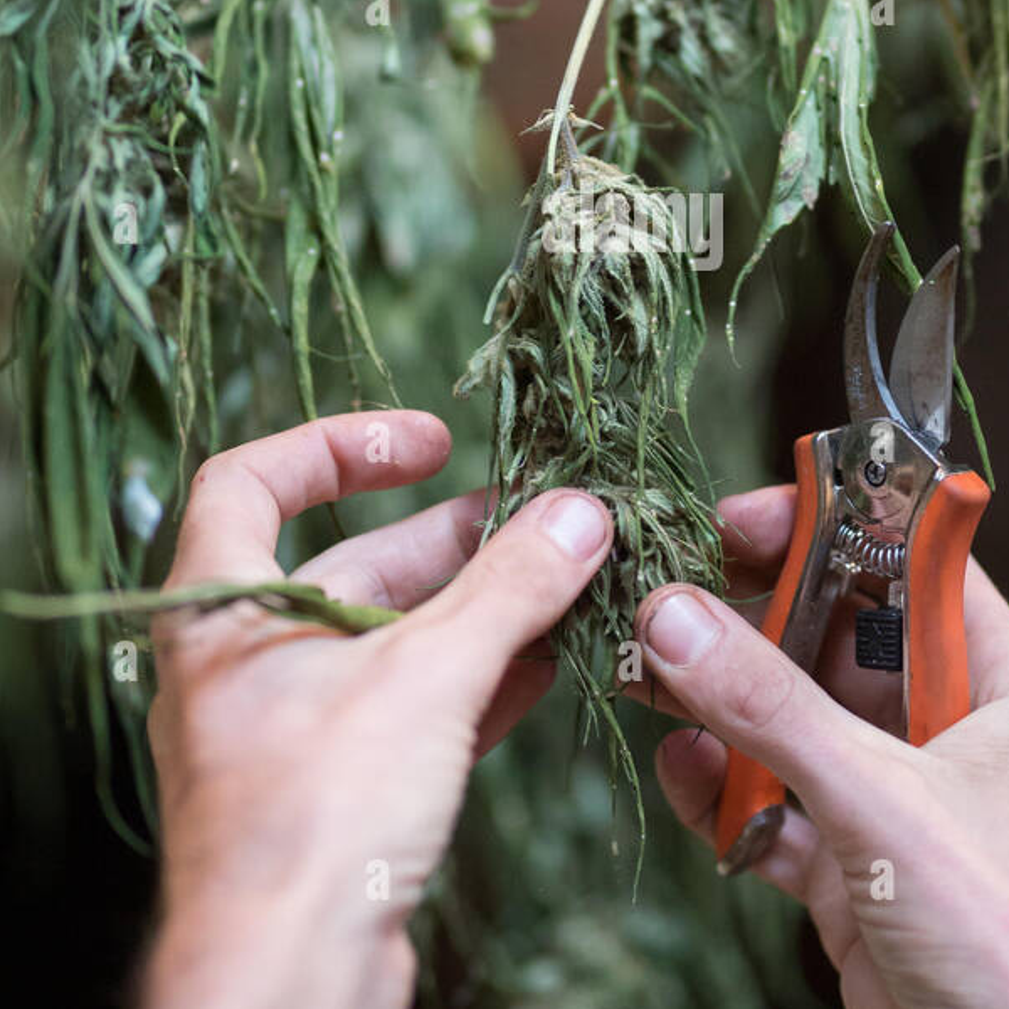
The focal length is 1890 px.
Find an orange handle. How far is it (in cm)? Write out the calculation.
Location: (750, 777)
Endpoints: (737, 871), (813, 436)
Size in the image = √((813 - 737)² + (871 - 436)²) = 442 px
Real size ≈ 13.2 cm
Depth = focal length · real size / size in the image = 1890 · 13.2 / 442 = 56.4 cm
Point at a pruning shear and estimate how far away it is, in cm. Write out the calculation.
Location: (873, 537)
Endpoints: (750, 863), (947, 251)
Size in the image = √((947 - 750)² + (863 - 251)²) = 643 px
Real size ≈ 18.6 cm
Depth = focal length · real size / size in the image = 1890 · 18.6 / 643 = 54.7 cm
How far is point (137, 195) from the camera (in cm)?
55.2
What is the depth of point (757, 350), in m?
0.647
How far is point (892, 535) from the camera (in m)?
0.547
